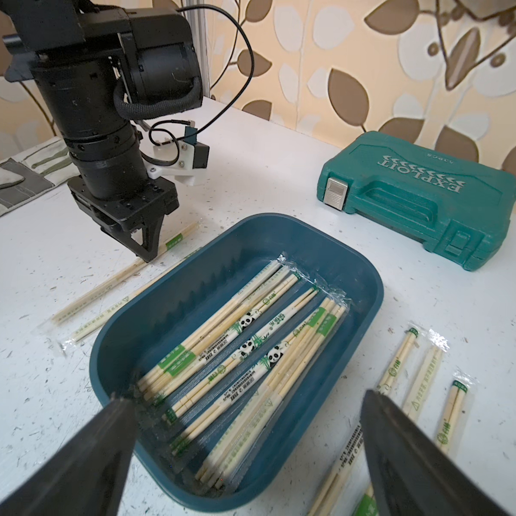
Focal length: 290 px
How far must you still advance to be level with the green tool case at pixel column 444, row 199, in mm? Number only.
321
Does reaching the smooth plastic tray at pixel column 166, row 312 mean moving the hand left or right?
left
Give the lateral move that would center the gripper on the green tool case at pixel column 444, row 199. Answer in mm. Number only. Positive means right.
271
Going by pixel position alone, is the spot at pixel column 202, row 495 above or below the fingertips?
below
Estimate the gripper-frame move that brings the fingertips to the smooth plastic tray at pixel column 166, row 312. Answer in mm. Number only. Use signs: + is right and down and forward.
[-77, 90, 170]
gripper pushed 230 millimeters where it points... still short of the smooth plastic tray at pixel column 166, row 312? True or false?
false
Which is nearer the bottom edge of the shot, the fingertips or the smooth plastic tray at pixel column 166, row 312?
the fingertips
